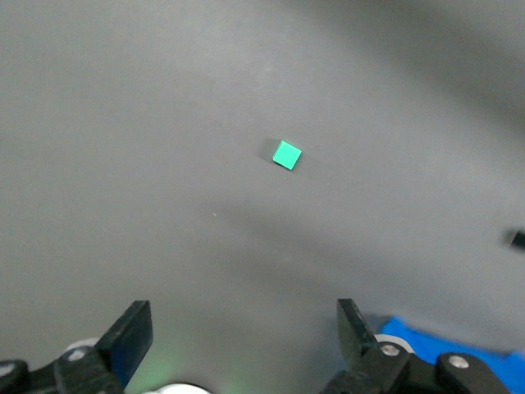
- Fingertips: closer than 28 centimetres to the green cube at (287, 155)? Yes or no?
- No.
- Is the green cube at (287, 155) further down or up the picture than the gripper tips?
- Up.
